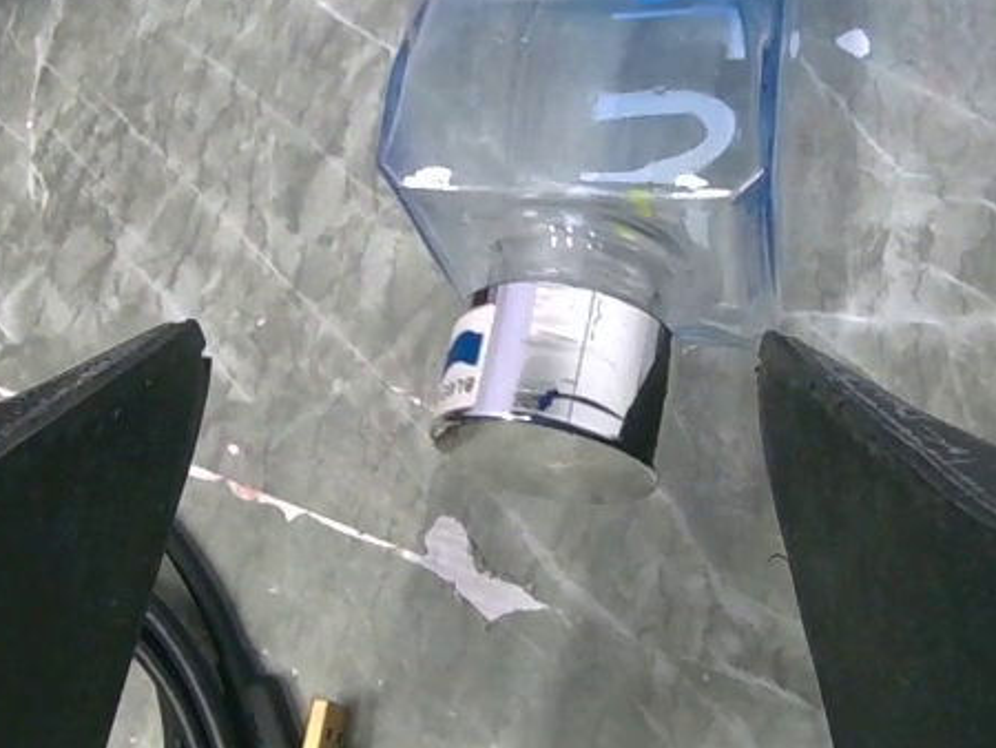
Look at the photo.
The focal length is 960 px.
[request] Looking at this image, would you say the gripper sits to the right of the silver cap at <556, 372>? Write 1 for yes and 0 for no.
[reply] 0
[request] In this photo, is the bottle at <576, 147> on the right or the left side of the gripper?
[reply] right
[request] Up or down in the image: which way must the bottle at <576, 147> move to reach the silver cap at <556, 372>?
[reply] down
